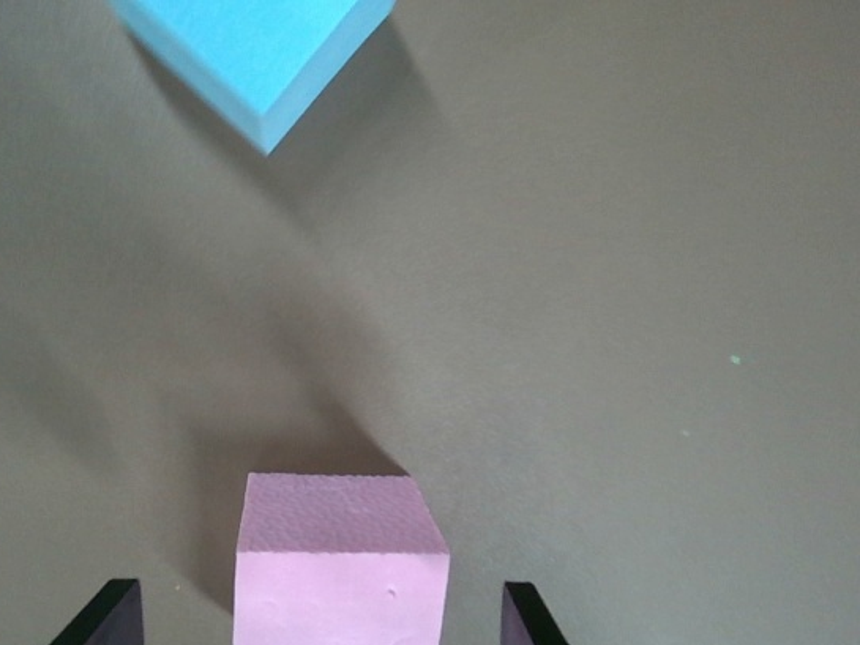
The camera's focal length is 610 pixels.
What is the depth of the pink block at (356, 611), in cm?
16.9
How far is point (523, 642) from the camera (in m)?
0.13
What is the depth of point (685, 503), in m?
0.24
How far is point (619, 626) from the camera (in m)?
0.25
